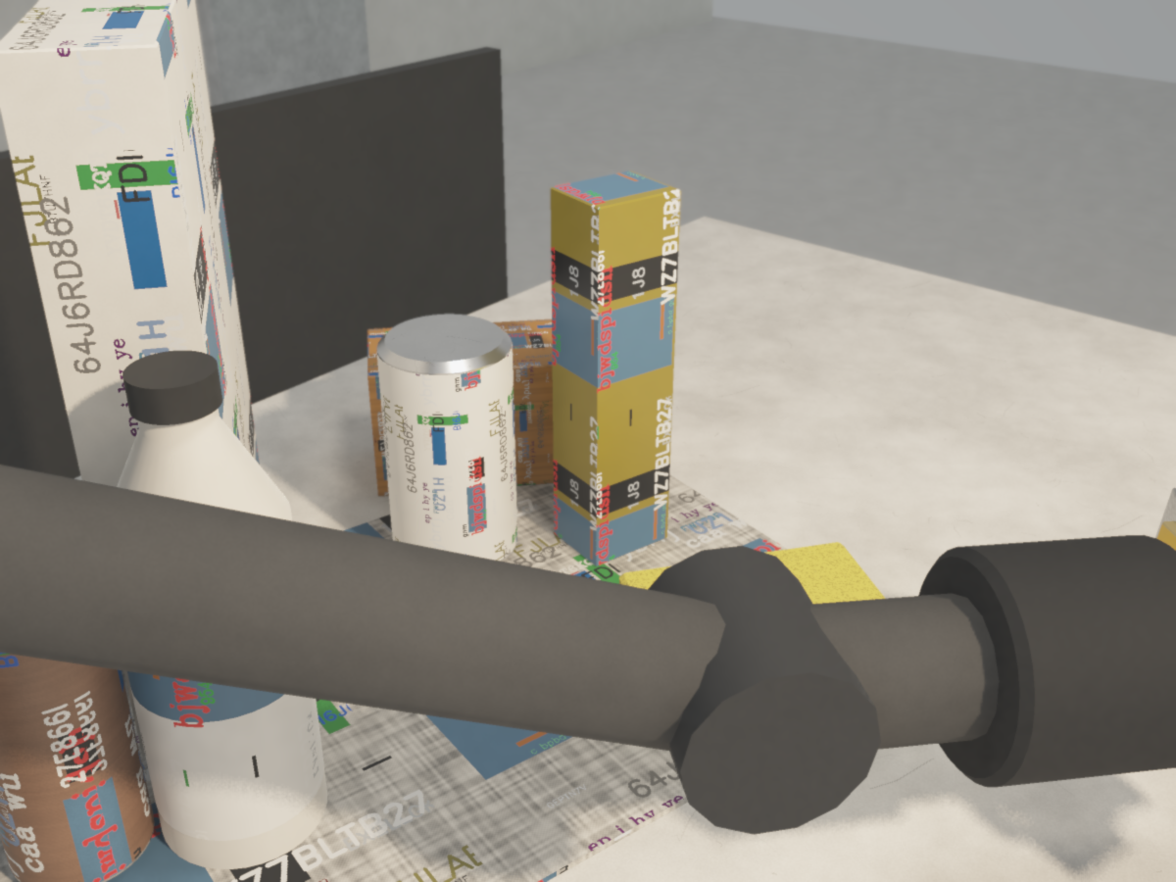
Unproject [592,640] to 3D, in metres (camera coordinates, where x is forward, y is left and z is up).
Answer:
(0.339, -0.001, -0.054)

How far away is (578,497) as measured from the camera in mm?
649

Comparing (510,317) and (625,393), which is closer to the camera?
(625,393)

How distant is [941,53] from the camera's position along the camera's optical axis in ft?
15.893

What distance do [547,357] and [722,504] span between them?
131 millimetres

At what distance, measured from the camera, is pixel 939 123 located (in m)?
3.900

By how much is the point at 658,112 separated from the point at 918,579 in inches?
139.85

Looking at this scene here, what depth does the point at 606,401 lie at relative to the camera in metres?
0.612

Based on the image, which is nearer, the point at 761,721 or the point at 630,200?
the point at 761,721

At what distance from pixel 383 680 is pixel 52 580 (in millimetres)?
84

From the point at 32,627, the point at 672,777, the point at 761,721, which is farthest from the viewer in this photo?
the point at 672,777

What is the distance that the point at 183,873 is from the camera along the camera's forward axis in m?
0.474

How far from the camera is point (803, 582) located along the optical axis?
22.99 inches

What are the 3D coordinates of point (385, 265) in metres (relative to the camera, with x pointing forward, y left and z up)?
(1.245, 0.201, 0.175)

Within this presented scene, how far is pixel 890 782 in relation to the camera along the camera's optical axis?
521mm

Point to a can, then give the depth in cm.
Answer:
(450,434), 60.2 cm

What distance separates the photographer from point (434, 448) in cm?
60.6

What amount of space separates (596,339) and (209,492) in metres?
0.231
